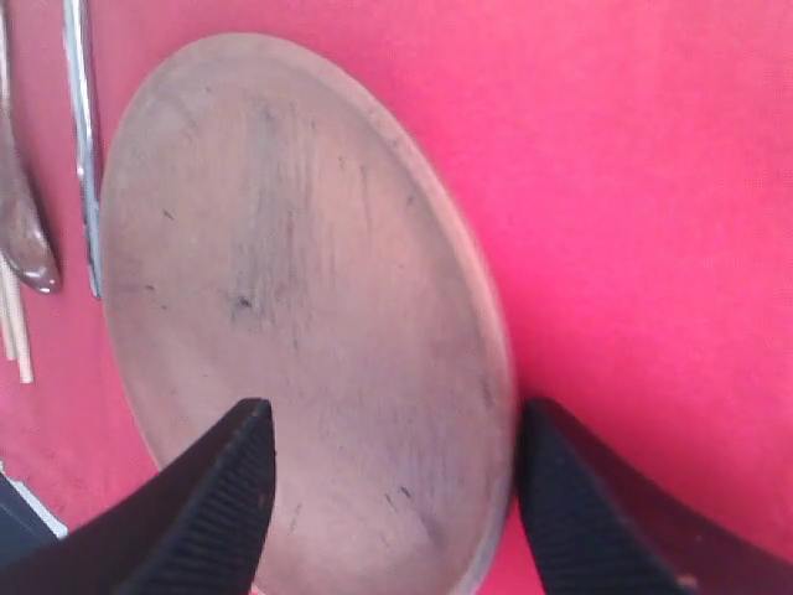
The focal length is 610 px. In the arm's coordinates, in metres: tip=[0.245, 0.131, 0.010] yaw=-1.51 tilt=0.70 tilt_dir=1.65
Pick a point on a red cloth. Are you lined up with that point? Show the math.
Red cloth: at (607, 136)
Spot straight below the gripper: (424, 427)
Gap right in the picture ≈ 0.024 m
Gap up in the picture ≈ 0.061 m
Picture right, in the arm's axes = (cos(yaw), sin(yaw)) = (cos(-1.51), sin(-1.51)) = (0.061, -0.998)
Picture up, in the arm's axes = (-sin(yaw), cos(yaw)) = (0.998, 0.061)
Move = gap right × picture right + gap up × picture up = 0.024 × (0.061, -0.998) + 0.061 × (0.998, 0.061) = (0.062, -0.020) m
Goal = tip + move = (0.245, 0.131) + (0.062, -0.020) = (0.307, 0.111) m
Distance to move = √(0.062² + (-0.020)²) = 0.065 m
Lined up (within 0.02 m)? 0.065 ≥ 0.02, so no
